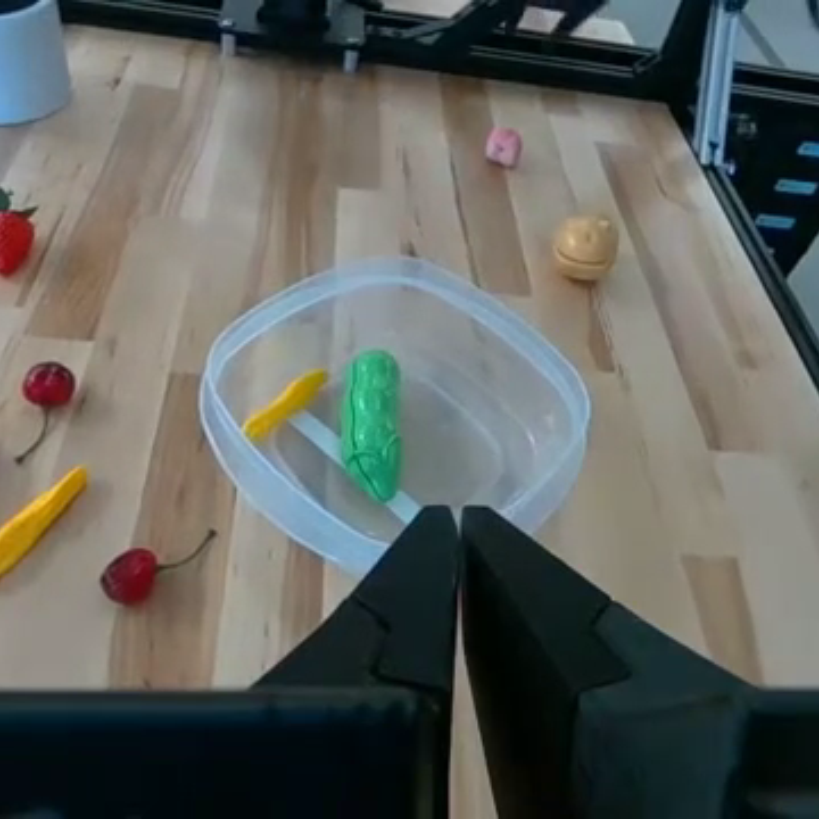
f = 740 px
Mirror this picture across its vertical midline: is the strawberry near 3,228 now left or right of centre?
right
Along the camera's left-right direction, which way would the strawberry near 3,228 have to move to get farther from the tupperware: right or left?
left
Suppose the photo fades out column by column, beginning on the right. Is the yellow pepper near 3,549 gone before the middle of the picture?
no
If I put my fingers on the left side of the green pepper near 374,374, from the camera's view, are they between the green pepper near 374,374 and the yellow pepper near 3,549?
yes
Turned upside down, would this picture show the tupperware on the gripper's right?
no
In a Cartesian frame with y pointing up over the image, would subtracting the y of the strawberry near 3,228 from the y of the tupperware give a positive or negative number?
negative
